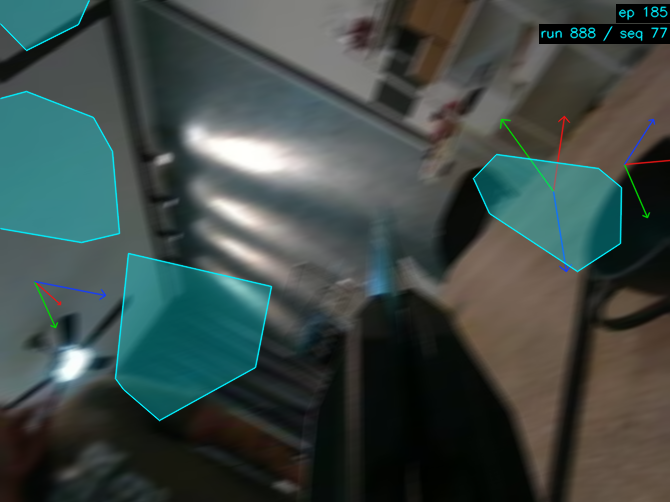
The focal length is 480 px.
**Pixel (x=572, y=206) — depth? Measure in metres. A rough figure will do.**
About 0.53 m

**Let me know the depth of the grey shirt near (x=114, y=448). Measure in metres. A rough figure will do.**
About 0.84 m

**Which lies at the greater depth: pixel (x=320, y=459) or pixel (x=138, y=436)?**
Pixel (x=138, y=436)

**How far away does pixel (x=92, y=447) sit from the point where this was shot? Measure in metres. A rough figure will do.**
About 0.84 m

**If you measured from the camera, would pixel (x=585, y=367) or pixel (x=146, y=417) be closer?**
Pixel (x=585, y=367)

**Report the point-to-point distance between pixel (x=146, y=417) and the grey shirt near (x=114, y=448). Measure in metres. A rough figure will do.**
About 0.07 m

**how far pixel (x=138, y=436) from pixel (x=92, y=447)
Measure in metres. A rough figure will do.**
About 0.07 m

